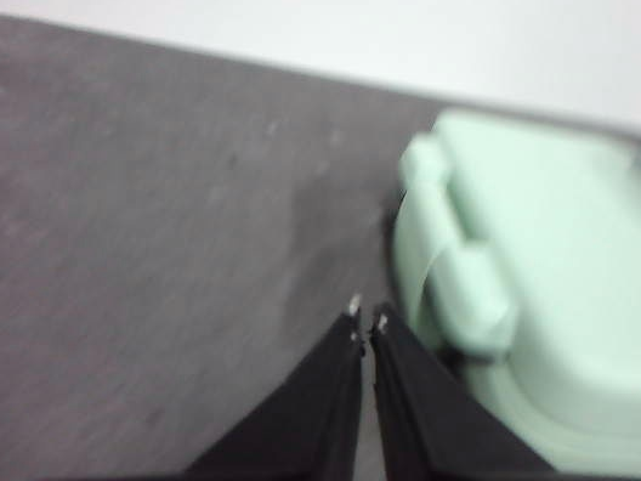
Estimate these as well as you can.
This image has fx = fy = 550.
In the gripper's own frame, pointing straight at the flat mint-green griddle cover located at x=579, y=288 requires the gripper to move down.
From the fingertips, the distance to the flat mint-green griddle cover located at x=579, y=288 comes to 0.159 metres.
